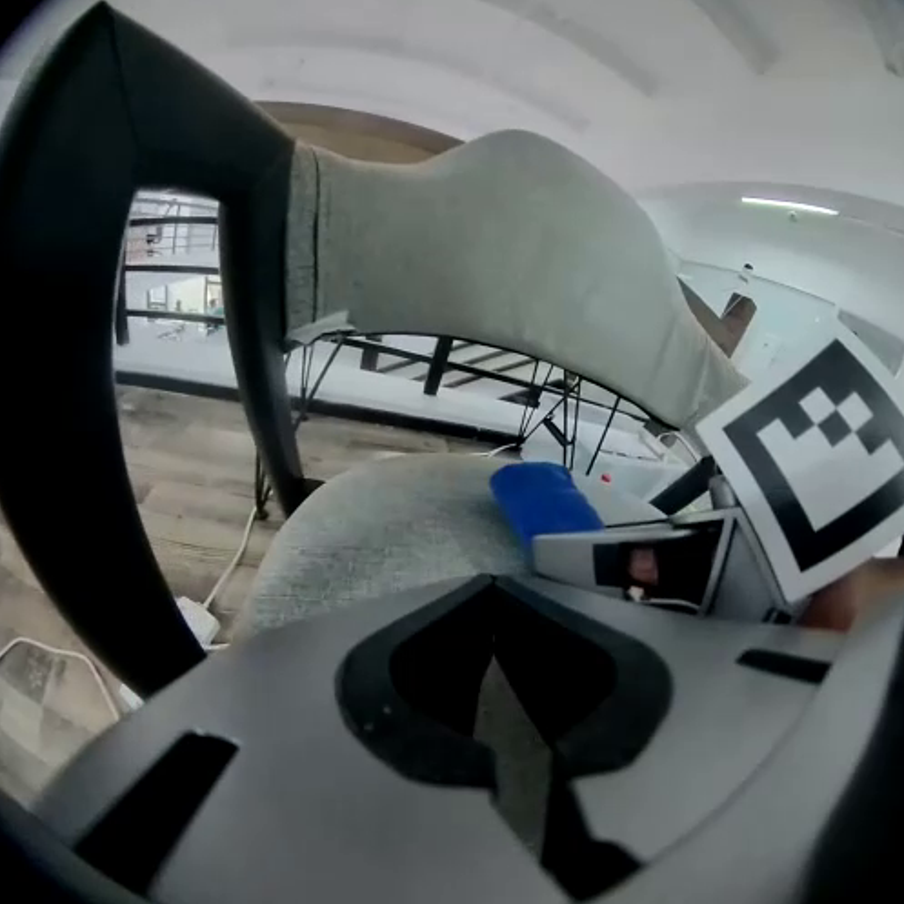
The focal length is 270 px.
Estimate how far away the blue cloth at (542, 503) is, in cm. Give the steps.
Real size ≈ 5.3 cm
Opposite edges: (509, 523), (573, 485)
Size in the image = √((573 − 509)² + (523 − 485)²) = 74 px
Depth = focal length × real size ÷ size in the image = 270 × 5.3 ÷ 74 = 19.3 cm
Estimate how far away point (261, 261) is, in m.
0.09
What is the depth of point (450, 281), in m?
0.24
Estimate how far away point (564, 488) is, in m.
0.19
